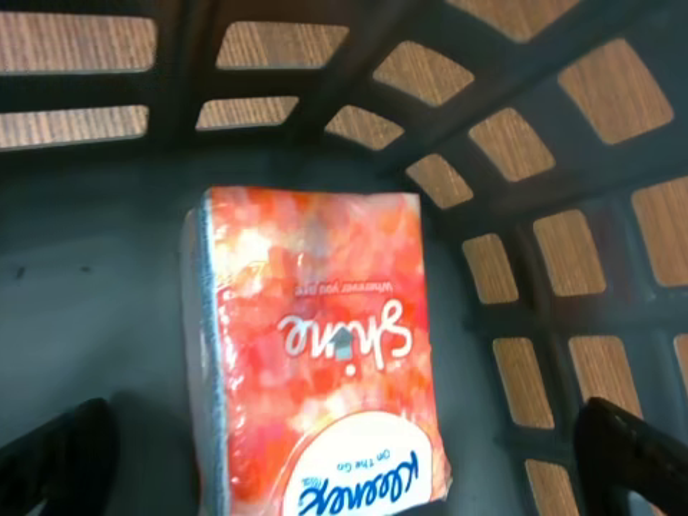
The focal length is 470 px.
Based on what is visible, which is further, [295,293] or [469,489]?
[469,489]

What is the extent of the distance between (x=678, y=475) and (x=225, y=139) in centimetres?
10.6

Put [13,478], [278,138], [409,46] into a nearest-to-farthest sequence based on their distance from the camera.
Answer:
[13,478] < [409,46] < [278,138]

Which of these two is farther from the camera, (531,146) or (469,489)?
(469,489)

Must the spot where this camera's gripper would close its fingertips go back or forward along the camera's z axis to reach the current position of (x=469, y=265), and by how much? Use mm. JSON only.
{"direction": "forward", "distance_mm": 31}

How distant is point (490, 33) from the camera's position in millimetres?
81

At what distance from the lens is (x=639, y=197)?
3.44 inches

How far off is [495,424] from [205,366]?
85mm

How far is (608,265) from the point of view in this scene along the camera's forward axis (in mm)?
97

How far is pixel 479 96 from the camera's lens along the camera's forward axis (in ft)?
0.313

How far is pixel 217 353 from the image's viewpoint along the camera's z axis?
87 millimetres

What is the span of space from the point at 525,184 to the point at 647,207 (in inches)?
0.98

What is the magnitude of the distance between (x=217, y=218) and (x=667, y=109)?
0.082m

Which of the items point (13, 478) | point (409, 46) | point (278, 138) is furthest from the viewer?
point (278, 138)

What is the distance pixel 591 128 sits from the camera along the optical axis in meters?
0.088

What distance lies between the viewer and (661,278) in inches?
3.50

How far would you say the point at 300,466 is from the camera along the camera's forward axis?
0.090 meters

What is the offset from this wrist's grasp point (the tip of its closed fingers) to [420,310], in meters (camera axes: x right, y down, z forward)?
(0.017, -0.022, 0.012)

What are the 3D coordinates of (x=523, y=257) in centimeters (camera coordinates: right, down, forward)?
(4.4, 0.0, 11.2)

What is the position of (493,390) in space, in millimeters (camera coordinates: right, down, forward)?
(42, 37, 130)

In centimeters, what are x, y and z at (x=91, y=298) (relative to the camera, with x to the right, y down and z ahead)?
(-5.5, 0.9, 10.1)

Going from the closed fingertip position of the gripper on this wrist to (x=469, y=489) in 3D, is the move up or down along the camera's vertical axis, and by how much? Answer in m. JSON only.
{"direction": "down", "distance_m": 0.032}

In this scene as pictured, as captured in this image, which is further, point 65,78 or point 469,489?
point 469,489

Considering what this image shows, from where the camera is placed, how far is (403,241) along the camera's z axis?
10.8 cm

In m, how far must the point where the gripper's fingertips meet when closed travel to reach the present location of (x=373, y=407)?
0.007

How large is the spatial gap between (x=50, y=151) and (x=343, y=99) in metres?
0.061

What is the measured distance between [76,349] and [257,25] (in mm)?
75
